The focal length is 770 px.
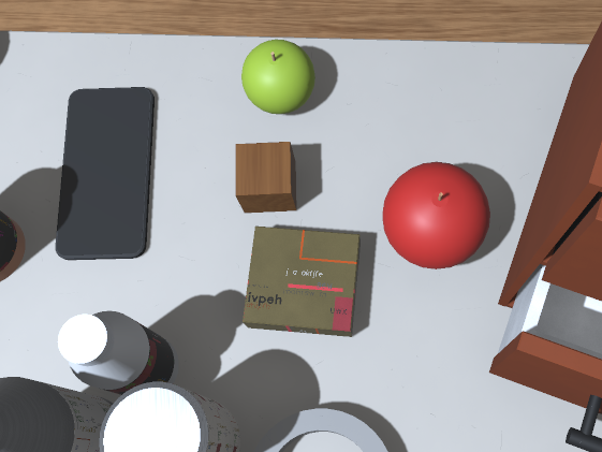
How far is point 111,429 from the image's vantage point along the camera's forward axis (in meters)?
0.46

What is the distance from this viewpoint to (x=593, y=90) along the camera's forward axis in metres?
0.45

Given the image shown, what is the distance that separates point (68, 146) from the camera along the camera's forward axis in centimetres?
65.1

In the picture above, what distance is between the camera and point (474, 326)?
582 millimetres

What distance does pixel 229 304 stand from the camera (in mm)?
606

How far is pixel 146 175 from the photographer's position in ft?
2.09

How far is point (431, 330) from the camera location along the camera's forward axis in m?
0.58

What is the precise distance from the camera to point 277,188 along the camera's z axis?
1.923ft

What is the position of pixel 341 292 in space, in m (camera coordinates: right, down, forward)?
(0.031, 0.050, 0.573)

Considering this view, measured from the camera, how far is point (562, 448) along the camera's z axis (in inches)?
21.63

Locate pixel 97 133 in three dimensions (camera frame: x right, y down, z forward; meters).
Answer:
(-0.169, -0.076, 0.652)

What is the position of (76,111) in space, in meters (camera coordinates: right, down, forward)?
(-0.188, -0.096, 0.660)
